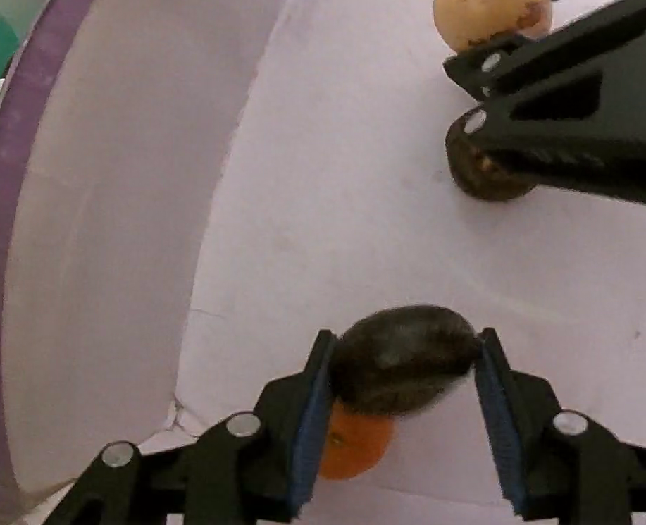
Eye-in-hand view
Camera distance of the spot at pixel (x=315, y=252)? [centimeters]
Approximately 16.7 centimeters.
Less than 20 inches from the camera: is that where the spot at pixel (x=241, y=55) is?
Yes.
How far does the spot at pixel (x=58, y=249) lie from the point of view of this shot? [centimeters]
Approximately 9.7 centimeters.
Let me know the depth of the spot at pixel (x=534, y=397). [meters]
Approximately 0.080 meters.
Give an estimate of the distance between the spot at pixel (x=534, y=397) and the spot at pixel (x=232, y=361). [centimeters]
Approximately 11.9 centimeters.
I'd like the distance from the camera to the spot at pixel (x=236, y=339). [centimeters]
Approximately 16.8 centimeters.
